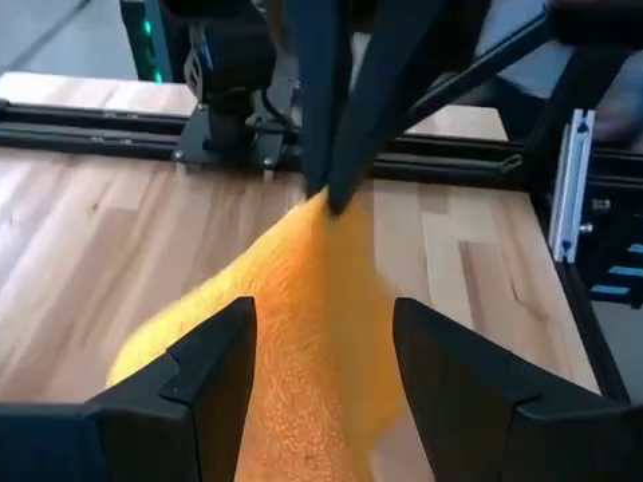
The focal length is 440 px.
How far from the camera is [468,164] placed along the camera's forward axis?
0.549m

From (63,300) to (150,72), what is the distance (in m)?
1.828

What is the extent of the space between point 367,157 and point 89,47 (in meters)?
3.097

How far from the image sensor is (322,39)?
0.131m

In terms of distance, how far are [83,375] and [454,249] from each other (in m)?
0.374

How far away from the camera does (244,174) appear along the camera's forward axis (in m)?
0.530

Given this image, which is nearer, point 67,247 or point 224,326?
point 224,326

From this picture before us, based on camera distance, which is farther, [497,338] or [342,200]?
[497,338]

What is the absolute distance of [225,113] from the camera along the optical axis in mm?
488

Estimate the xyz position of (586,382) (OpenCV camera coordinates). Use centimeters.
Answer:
(22.1, 11.9, 37.6)

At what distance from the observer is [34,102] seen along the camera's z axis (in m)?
0.595

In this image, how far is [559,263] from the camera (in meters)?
0.466

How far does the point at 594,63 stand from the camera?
0.423 metres

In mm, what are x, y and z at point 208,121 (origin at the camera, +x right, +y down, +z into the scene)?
(-146, -154, 550)

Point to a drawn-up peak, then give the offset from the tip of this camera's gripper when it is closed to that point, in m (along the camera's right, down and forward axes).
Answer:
[328, 220], offset (0.000, -0.026, 0.022)

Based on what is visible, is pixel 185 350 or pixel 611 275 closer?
pixel 185 350

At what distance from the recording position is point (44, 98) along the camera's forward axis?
0.607 metres

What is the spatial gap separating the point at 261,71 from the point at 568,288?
38.1cm
